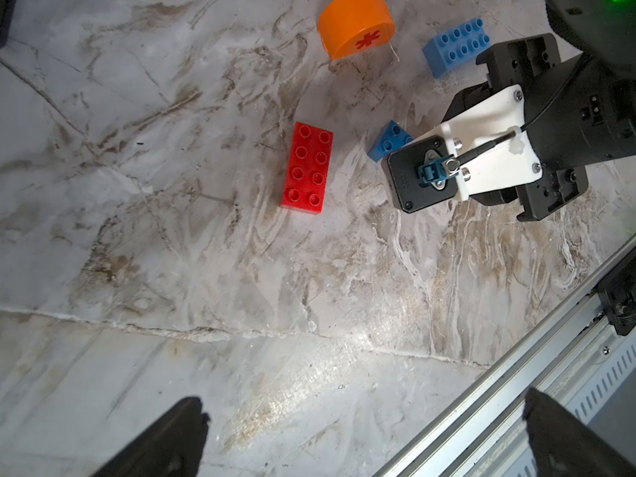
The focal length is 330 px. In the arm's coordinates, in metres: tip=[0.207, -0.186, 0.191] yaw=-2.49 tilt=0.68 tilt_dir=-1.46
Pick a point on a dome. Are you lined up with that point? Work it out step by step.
Dome: pixel (355, 21)
Going straight down, the gripper lands at: (279, 316)
Gap right in the picture ≈ 0.051 m
Gap up in the picture ≈ 0.223 m
Picture right, in the arm's axes = (cos(yaw), sin(yaw)) = (cos(-2.49), sin(-2.49)) = (-0.795, -0.606)
Picture up, in the arm's axes = (-sin(yaw), cos(yaw)) = (0.606, -0.795)
Move = gap right × picture right + gap up × picture up = 0.051 × (-0.795, -0.606) + 0.223 × (0.606, -0.795) = (0.095, -0.208) m
Target = tip + move = (0.207, -0.186) + (0.095, -0.208) = (0.302, -0.394) m
Length of the move = √(0.095² + (-0.208)²) = 0.229 m
Lined up (within 0.02 m)? 0.229 ≥ 0.02, so no
